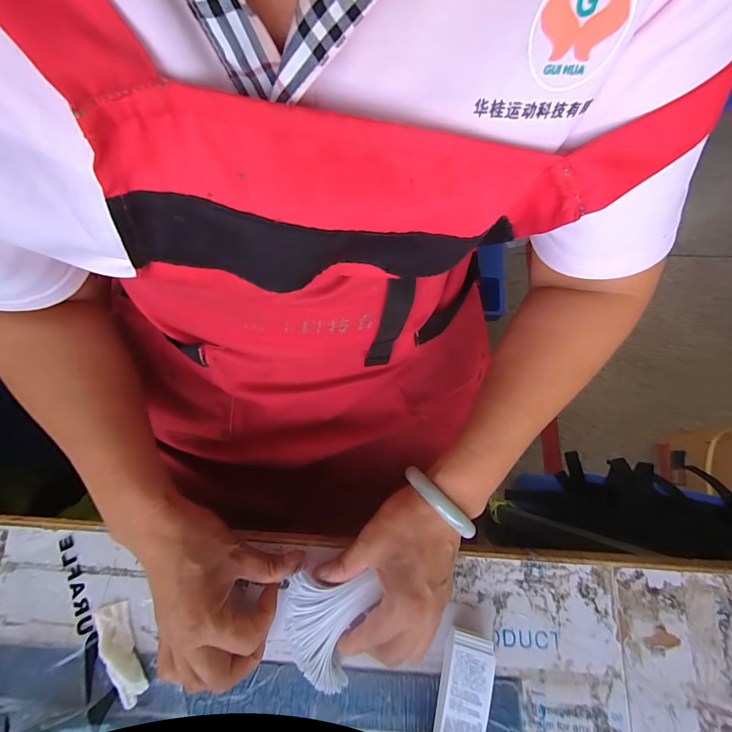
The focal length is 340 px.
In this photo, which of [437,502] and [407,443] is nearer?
[437,502]

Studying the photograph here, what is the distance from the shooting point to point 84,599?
29.7 cm

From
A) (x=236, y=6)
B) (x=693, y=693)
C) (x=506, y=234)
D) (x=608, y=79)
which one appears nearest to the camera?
(x=236, y=6)

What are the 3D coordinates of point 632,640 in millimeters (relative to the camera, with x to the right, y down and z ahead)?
(219, 226, 280)

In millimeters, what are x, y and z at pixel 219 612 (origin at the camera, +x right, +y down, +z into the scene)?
(-104, 174, 240)

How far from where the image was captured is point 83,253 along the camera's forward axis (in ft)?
0.623

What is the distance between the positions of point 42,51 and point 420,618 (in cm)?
32.8

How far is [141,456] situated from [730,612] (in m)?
0.502

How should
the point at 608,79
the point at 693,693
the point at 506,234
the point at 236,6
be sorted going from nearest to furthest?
the point at 236,6
the point at 608,79
the point at 506,234
the point at 693,693

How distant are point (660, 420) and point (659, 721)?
3.513ft

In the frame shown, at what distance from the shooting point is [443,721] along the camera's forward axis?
24.6 centimetres

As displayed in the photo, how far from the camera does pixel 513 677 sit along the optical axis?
0.276 meters

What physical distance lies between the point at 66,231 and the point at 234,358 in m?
0.151

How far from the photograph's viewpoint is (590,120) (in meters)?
0.167

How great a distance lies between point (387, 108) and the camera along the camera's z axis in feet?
0.537

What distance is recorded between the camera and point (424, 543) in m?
0.246

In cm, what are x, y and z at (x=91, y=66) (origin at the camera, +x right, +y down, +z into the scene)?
(-9.6, -10.5, 11.9)

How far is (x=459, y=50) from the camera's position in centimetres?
14.6

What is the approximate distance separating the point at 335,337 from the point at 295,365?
0.053 metres

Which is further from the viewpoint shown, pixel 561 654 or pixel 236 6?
pixel 561 654

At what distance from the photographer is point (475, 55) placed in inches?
5.74

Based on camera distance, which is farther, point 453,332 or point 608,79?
point 453,332

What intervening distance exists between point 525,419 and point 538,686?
0.217 m
